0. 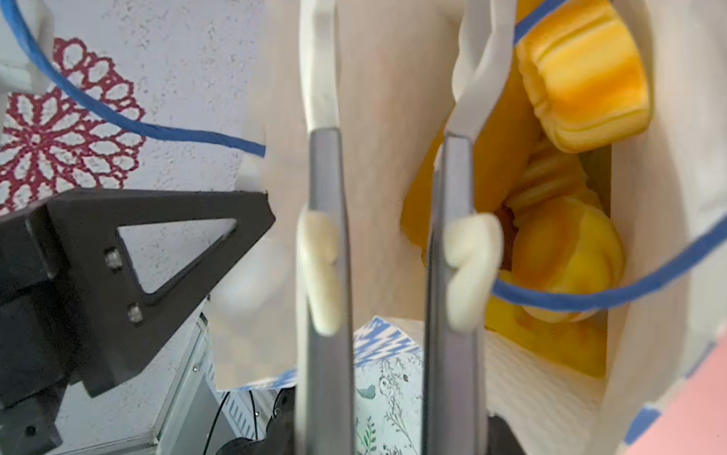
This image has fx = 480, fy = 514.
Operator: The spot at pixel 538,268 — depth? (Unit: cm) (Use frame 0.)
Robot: Somewhere near 28.6 cm.
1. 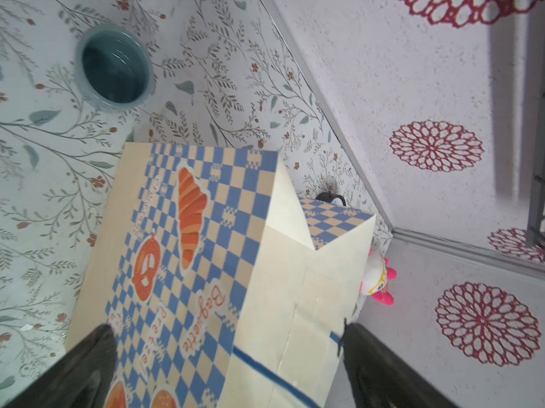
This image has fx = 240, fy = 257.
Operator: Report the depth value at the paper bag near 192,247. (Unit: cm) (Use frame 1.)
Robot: Depth: 16.4 cm.
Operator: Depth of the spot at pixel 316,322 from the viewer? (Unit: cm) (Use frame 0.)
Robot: 8.5 cm.
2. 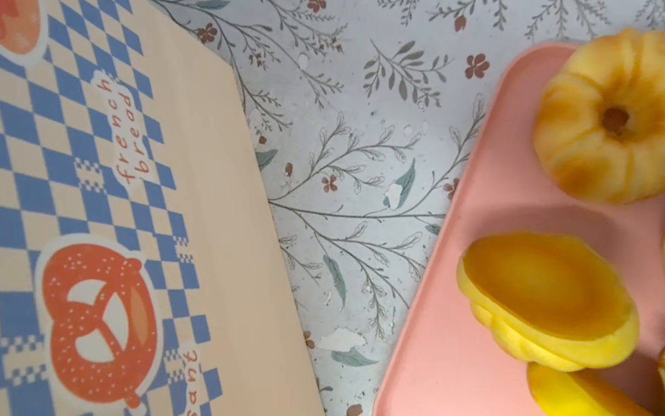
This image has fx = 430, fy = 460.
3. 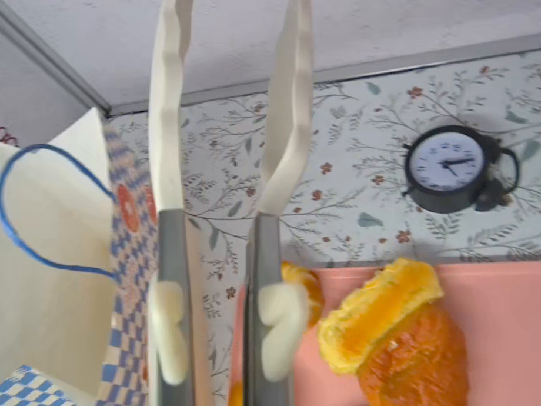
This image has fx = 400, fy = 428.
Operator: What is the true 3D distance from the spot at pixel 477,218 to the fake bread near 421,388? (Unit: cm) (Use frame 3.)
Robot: 20.1 cm
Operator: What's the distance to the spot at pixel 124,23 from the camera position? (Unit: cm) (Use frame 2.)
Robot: 23.3 cm from the camera.
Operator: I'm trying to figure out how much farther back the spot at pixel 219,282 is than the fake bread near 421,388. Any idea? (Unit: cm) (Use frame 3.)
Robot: The gap is 20.6 cm.
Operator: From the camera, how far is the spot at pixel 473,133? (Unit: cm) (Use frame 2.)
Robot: Roughly 27.7 cm from the viewpoint.
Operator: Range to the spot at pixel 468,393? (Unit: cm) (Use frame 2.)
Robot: 25.2 cm or so.
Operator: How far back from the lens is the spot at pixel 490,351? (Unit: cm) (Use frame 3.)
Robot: Somewhere near 40.7 cm.
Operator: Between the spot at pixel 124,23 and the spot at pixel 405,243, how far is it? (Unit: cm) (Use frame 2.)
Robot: Straight line: 19.0 cm.
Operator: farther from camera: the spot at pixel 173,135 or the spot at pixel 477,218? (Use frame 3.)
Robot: That would be the spot at pixel 477,218.
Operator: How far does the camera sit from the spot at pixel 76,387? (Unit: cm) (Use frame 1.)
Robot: About 6.3 cm.
